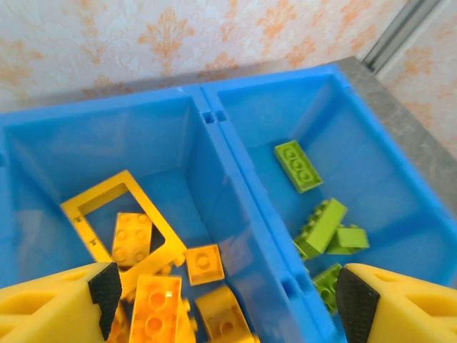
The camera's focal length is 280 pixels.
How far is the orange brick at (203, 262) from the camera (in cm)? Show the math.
Real span ≈ 3.3 cm
Edges: (200, 246), (207, 282)
Apparent span = √((207 − 200)² + (282 − 246)²) = 37 px
Distance = focal length × real span / apparent span = 280 × 3.3 / 37 = 25.0 cm
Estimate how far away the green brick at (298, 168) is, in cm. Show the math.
Real span ≈ 6.4 cm
Edges: (283, 144), (311, 188)
Apparent span = √((311 − 283)² + (188 − 144)²) = 52 px
Distance = focal length × real span / apparent span = 280 × 6.4 / 52 = 34.5 cm
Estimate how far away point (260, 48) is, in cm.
36.9
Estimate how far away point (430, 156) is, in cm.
42.1
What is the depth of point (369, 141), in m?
0.266
